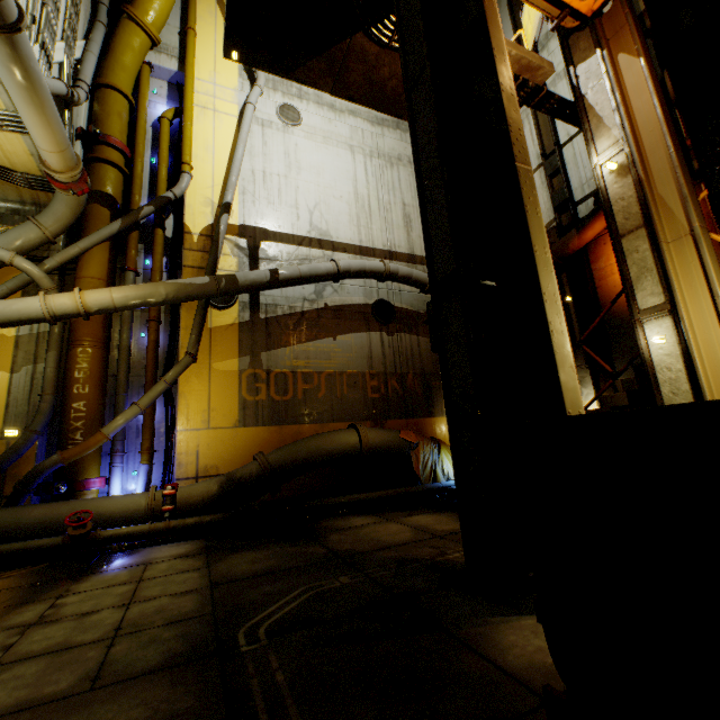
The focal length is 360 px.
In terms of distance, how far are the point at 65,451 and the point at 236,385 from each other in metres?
3.42

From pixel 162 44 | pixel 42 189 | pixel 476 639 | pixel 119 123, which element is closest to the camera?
pixel 476 639

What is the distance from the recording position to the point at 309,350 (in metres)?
9.80

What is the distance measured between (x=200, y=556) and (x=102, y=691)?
2.99 meters

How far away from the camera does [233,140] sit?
34.1ft

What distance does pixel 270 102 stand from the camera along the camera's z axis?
36.8 ft

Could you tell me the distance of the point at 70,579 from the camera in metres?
4.47

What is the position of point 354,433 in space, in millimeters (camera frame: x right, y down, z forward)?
(-120, 1741, 8508)

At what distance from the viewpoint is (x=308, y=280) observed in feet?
29.7

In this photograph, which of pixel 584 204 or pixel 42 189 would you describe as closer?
pixel 42 189

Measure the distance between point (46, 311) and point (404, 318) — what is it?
857 centimetres

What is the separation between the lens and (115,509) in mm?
6301

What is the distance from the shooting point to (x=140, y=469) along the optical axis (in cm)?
769

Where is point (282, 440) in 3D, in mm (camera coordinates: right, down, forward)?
(-1915, 1999, 8945)

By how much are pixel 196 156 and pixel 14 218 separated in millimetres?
4396

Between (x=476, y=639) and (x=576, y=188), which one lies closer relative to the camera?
(x=476, y=639)

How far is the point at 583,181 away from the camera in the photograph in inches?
375

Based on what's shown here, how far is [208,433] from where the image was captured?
831cm

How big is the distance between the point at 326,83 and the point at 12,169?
6417 millimetres

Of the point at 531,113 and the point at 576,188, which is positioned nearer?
the point at 576,188

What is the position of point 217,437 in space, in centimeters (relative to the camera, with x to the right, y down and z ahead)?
(-331, 179, 837)

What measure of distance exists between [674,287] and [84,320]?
1016 cm

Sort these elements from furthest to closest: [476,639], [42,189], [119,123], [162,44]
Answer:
[162,44], [119,123], [42,189], [476,639]
